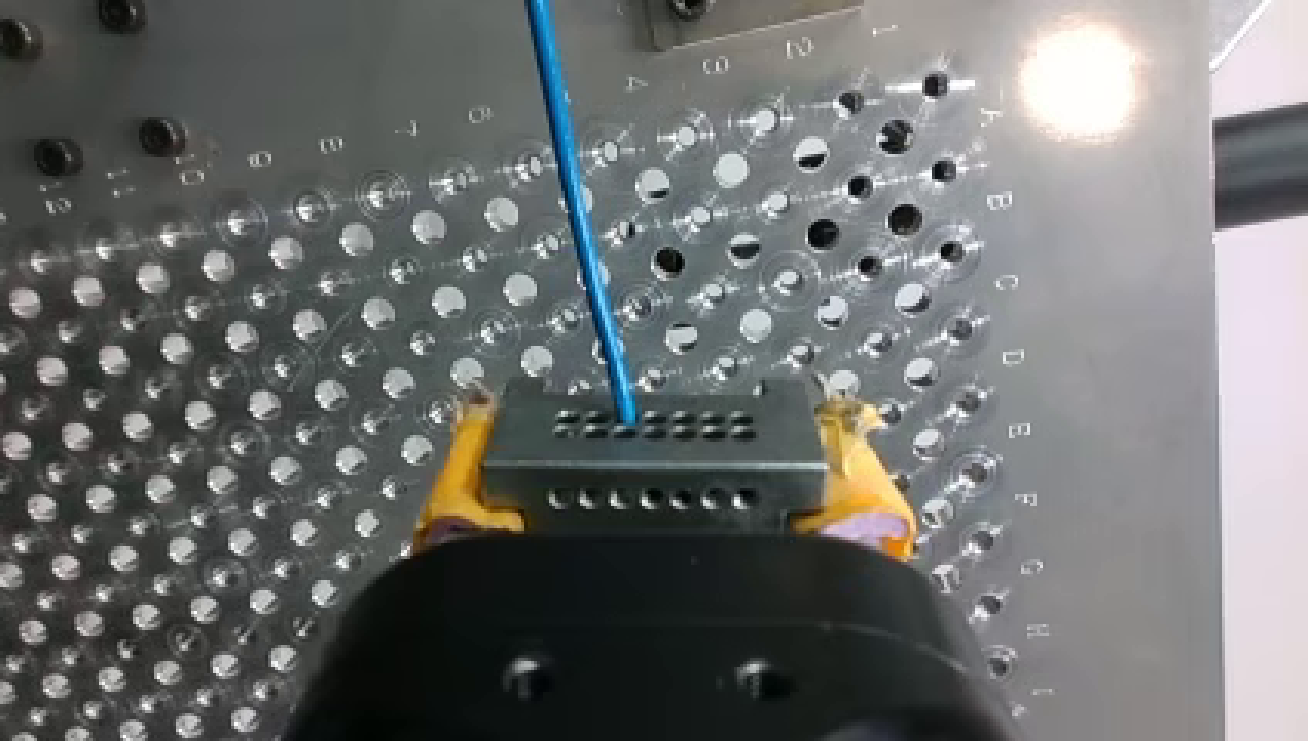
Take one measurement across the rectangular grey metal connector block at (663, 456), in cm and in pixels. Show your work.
True size ≈ 4.1 cm
Endpoints: (485, 456), (822, 456)
Size in the image = 822 - 485 = 337 px
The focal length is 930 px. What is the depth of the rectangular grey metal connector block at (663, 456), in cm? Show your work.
Depth = focal length · true size / size in the image = 930 · 4.1 / 337 = 11.3 cm
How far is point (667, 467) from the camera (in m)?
0.11
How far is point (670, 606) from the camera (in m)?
0.08
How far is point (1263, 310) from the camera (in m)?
0.27
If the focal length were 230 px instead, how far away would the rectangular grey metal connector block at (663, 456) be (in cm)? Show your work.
Depth = focal length · true size / size in the image = 230 · 4.1 / 337 = 2.8 cm
